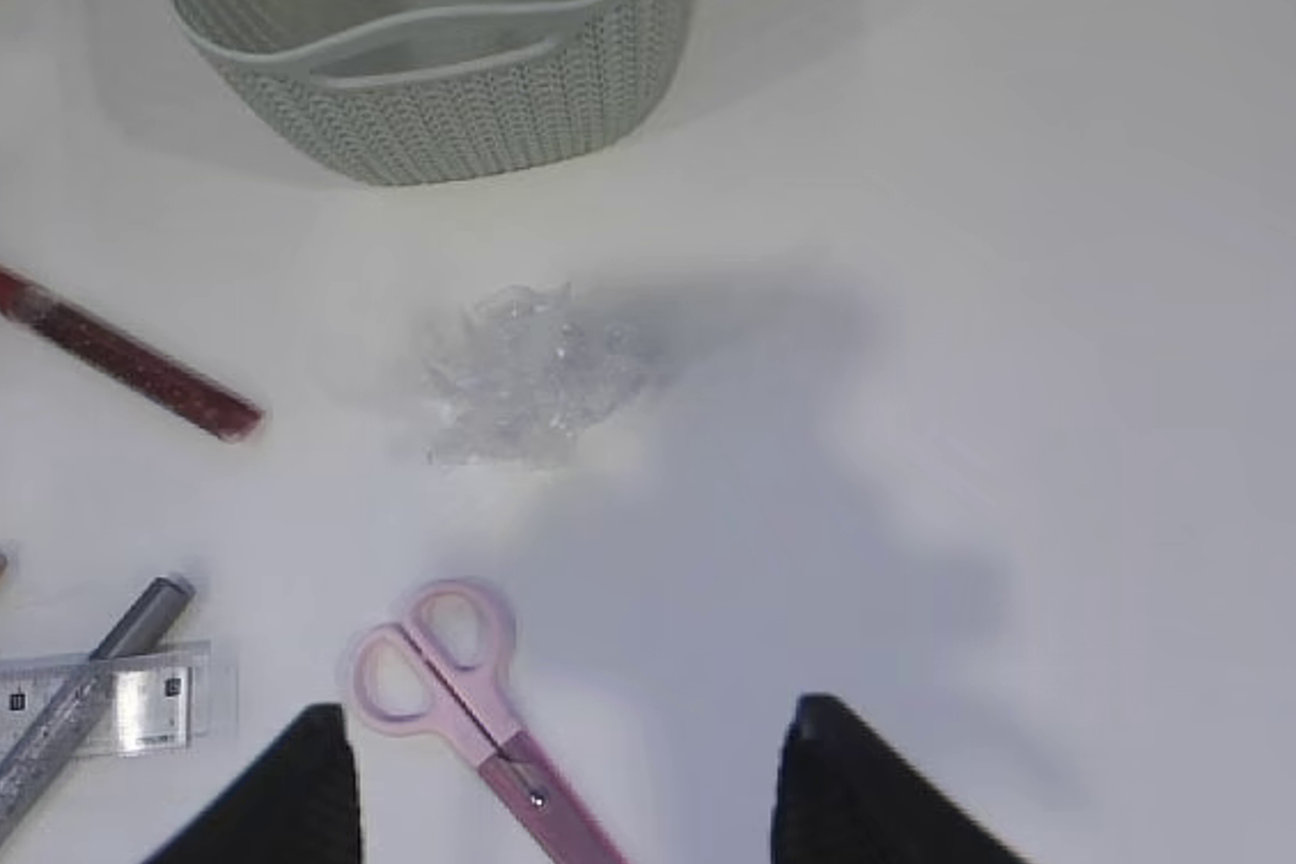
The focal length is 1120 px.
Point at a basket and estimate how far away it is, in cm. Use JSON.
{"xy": [400, 85], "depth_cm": 31.6}
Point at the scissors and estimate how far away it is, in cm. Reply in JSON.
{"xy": [466, 709], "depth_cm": 34.4}
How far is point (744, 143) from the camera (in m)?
0.381
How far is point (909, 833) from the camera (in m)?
0.089
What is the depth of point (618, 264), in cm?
37.6
